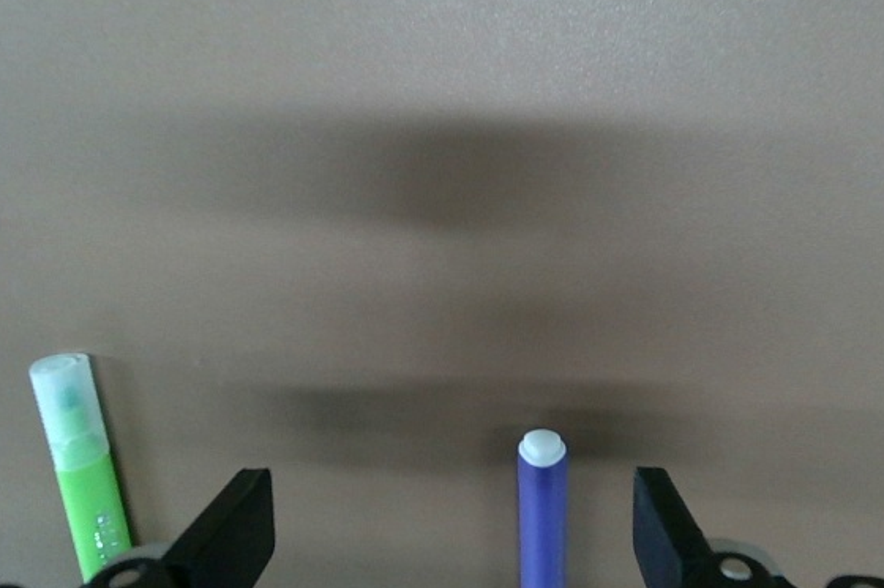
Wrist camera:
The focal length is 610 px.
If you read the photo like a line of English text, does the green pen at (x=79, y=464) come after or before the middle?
Before
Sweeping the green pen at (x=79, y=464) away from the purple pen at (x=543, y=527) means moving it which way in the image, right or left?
Left
